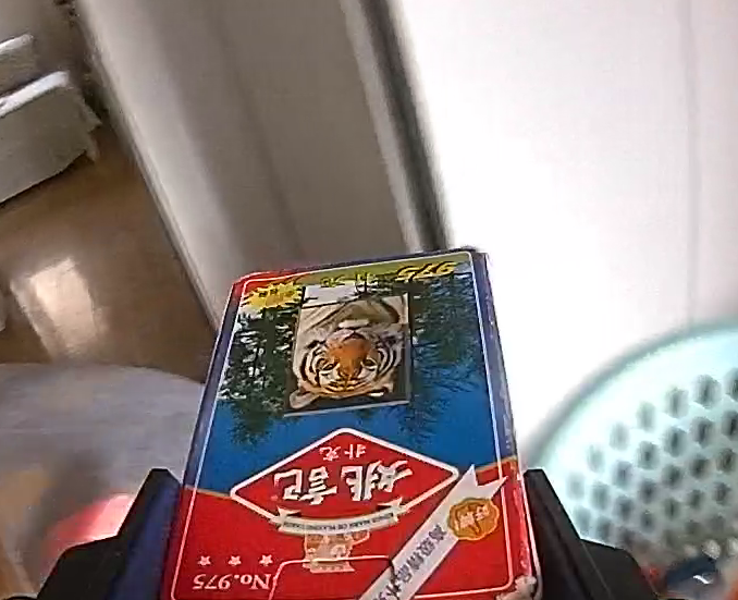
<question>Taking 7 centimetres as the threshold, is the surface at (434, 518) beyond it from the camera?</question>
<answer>yes</answer>
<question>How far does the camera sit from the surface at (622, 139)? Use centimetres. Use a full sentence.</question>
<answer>The surface at (622, 139) has a depth from the camera of 63.8 centimetres.</answer>
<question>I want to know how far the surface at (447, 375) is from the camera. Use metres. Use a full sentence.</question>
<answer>The range from the camera to the surface at (447, 375) is 0.127 metres.</answer>
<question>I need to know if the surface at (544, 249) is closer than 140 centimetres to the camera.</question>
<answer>yes</answer>
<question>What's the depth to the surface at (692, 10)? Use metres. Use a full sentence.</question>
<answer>The camera is separated from the surface at (692, 10) by 0.612 metres.</answer>
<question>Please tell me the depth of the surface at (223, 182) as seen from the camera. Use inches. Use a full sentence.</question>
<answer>The depth of the surface at (223, 182) is 42.7 inches.</answer>
